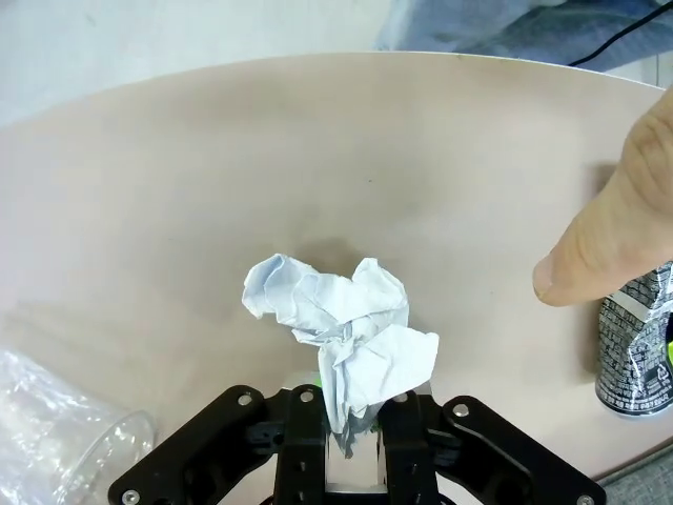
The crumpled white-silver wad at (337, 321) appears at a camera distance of 12.2 centimeters.
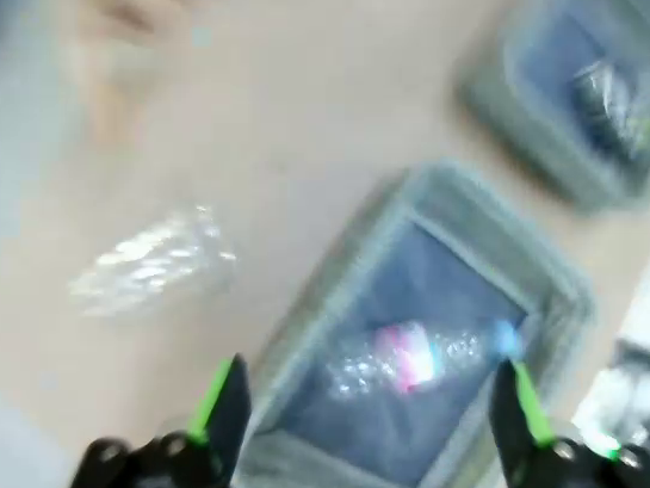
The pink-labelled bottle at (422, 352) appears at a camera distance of 31.7 centimeters.
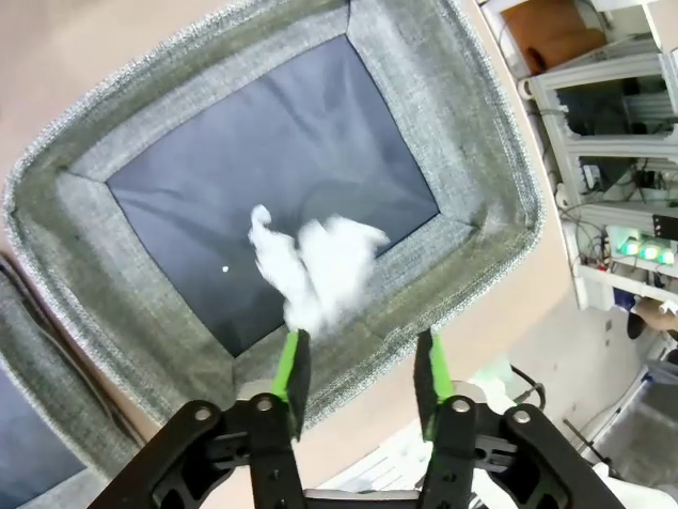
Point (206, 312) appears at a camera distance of 26.5 centimeters.
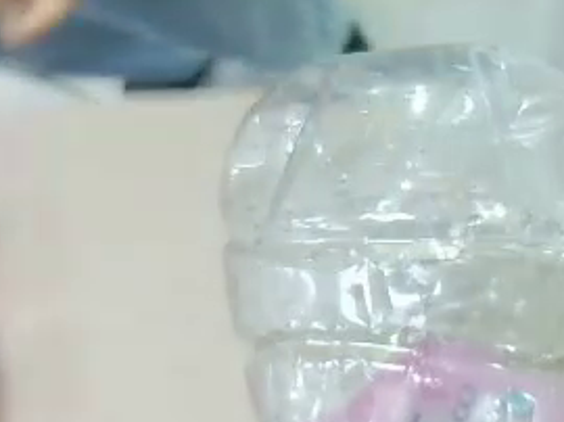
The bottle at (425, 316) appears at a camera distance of 8.6 centimeters.
